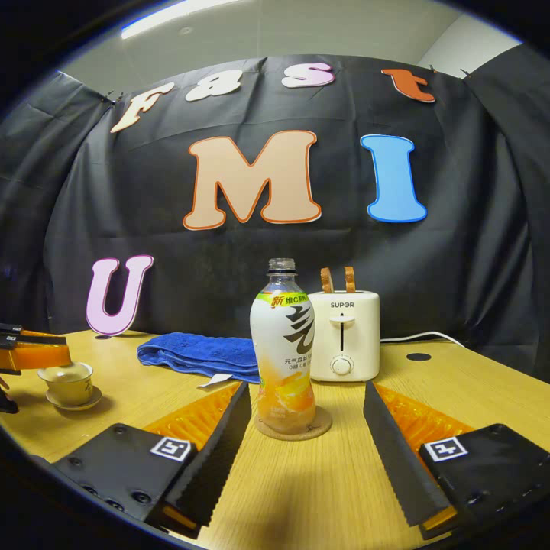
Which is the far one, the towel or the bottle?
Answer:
towel
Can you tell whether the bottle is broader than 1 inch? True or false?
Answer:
True.
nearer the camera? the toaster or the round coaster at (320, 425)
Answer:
round coaster
